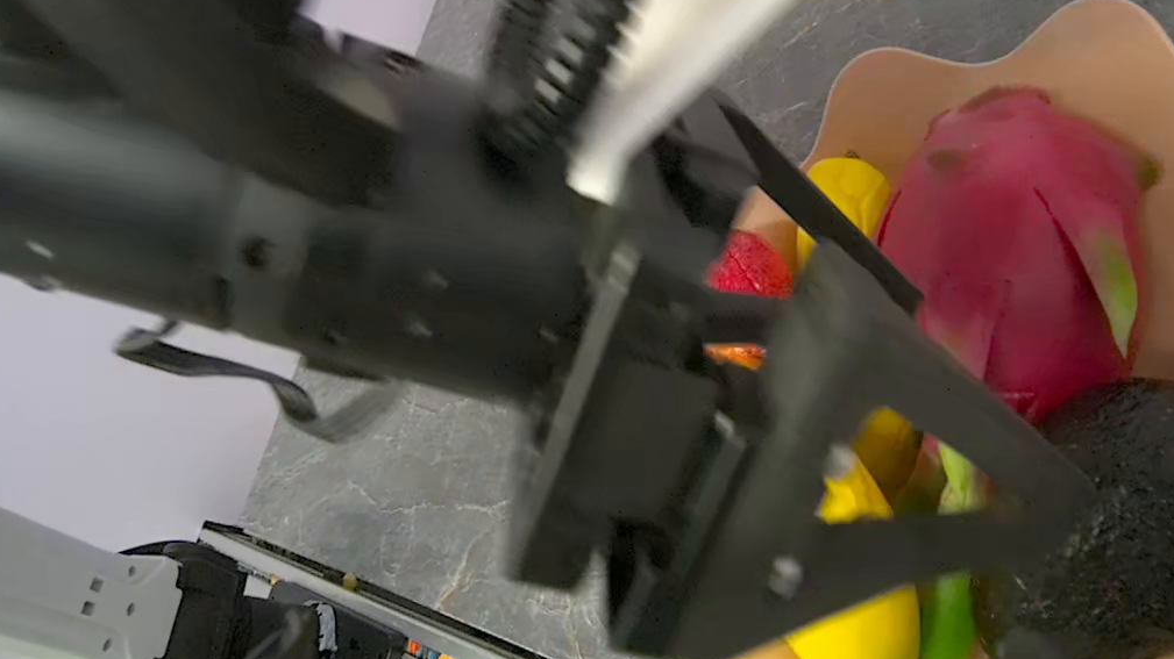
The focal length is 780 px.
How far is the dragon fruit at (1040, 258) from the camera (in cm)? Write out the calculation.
True span ≈ 8.2 cm
Edge pixels: (903, 174), (1139, 320)
Span in pixels = √((1139 - 903)² + (320 - 174)²) = 278 px
Depth = focal length × true span / span in pixels = 780 × 8.2 / 278 = 23.0 cm
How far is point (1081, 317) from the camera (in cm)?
22.4
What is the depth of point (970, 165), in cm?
25.0
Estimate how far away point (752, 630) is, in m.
0.13
